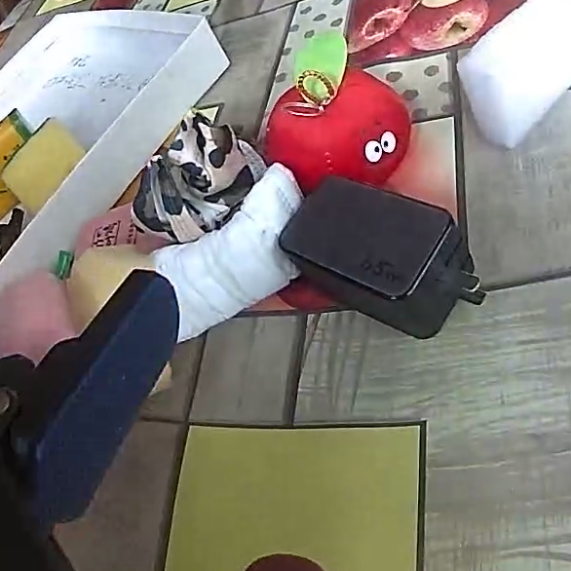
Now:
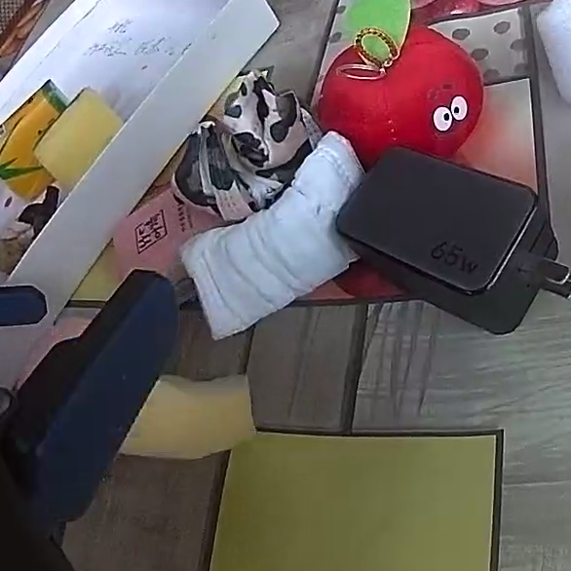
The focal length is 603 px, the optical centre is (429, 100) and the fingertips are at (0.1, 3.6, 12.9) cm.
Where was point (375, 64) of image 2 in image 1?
[315, 103]
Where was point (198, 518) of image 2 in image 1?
[157, 504]
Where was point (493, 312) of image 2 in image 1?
[416, 319]
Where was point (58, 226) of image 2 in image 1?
[26, 246]
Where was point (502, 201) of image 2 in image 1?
[425, 223]
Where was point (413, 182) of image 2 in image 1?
[347, 207]
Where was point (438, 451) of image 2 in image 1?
[370, 440]
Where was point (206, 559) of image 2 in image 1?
[164, 540]
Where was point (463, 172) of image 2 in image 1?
[391, 198]
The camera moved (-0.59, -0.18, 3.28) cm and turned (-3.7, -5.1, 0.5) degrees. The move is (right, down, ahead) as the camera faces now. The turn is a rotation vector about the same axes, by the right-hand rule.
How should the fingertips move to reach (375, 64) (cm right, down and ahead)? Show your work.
Same point in image 1: (315, 103)
Lens distortion: small
Without the rotation = (315, 103) rotated by (3.7, 5.1, -0.5) degrees = (370, 65)
Shift in x = 370 - 375 = -5 px, too small to triangulate
Estimated depth ≈ 24.3 cm
Right of the camera = (x - centre x) · depth / focal length = (375 - 429) · 24.3 / 603 = -2.2 cm
Down from the camera = (y - centre y) · depth / focal length = (64 - 100) · 24.3 / 603 = -1.5 cm
Offset = (right, down, depth) - fingertips = (-2.2, -1.5, 24.3) - (0.1, 3.6, 12.9) = (-2.3, -5.1, 11.4) cm
Between the fingers? no
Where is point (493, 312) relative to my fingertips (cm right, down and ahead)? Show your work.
Same point in image 1: (416, 319)
Lens distortion: small
Without the rotation = (416, 319) rotated by (3.7, 5.1, -0.5) degrees = (471, 276)
Shift in y = 276 - 312 = -36 px
Pixels from centre = 276 - 100 = 176 px
Depth = (focal length · move down - pixels from centre · move ahead) / shift = (603 · (-0.18) - 176 · 3.28) / (-36) = (-108.54 - 577.28) / (-36) = -685.82 / (-36) = 19.1 cm
Right of the camera ≈ 2.1 cm
Down from the camera ≈ 7.0 cm
Offset = (right, down, depth) - fingertips = (2.1, 7.0, 19.1) - (0.1, 3.6, 12.9) = (2.0, 3.4, 6.2) cm
Between the fingers? no
